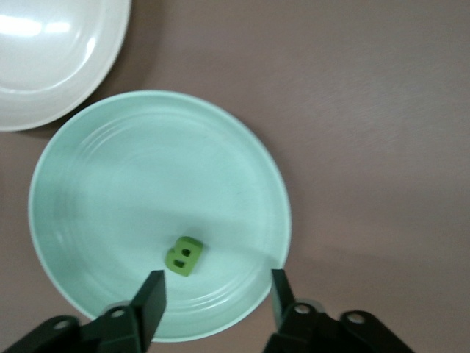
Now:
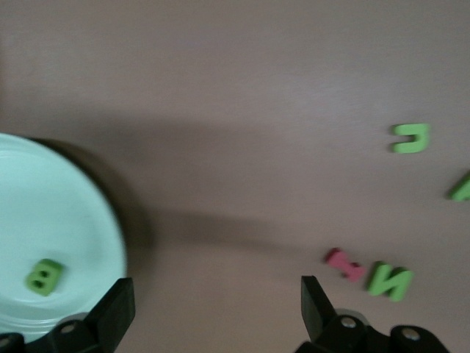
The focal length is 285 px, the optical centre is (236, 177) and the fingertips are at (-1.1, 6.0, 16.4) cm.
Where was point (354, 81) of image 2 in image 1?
out of view
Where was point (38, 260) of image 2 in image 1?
[178, 238]
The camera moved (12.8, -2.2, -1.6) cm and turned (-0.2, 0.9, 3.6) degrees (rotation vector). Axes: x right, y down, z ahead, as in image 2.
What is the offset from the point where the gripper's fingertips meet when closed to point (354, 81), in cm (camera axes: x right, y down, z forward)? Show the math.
Match in image 1: out of view, so can't triangulate
Depth by eye ≈ 22.5 cm
Right of the camera = (x - centre x) · depth / focal length = (354 - 236) · 22.5 / 285 = 9.3 cm
Down from the camera = (y - centre y) · depth / focal length = (81 - 177) · 22.5 / 285 = -7.6 cm
From the fingertips = (right, down, depth) - fingertips = (9.3, -7.6, 22.5) - (-1.1, 6.0, 16.4) = (10.4, -13.6, 6.1) cm
Between the fingers? no
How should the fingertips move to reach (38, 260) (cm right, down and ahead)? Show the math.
Match in image 1: (178, 238)
Lens distortion: small
Corrected for the turn = (178, 238) rotated by (0.2, -0.9, -3.6) degrees = (177, 241)
Parallax in x = 177 - 38 = 139 px
Pixels from centre = 177 - 236 = -59 px
Depth = (focal length · move right - pixels from centre · move ahead) / parallax = (285 · 12.8 - (-59) · (-1.6)) / 139 = (3648 - 94.4) / 139 = 3553.6 / 139 = 25.6 cm
Right of the camera ≈ -18.0 cm
Down from the camera ≈ 7.5 cm
From the fingertips = (right, down, depth) - fingertips = (-18.0, 7.5, 25.6) - (-1.1, 6.0, 16.4) = (-16.9, 1.5, 9.2) cm
Between the fingers? no
